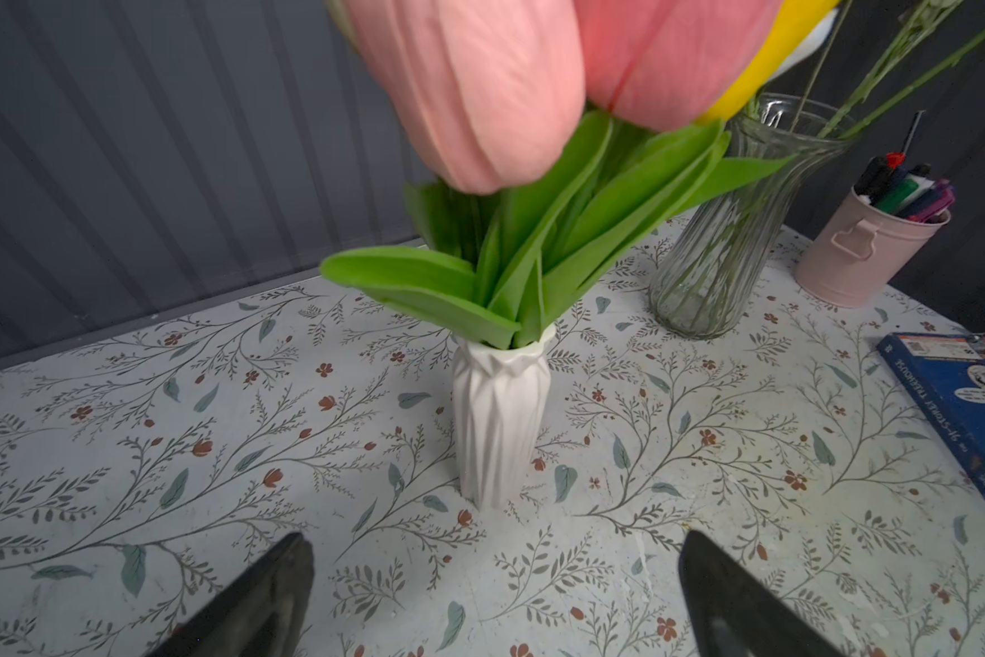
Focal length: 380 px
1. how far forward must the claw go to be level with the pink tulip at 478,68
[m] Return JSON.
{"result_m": 0.008}
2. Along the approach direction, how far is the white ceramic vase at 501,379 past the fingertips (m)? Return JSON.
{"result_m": 0.103}
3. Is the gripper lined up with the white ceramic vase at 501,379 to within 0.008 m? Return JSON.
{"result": false}
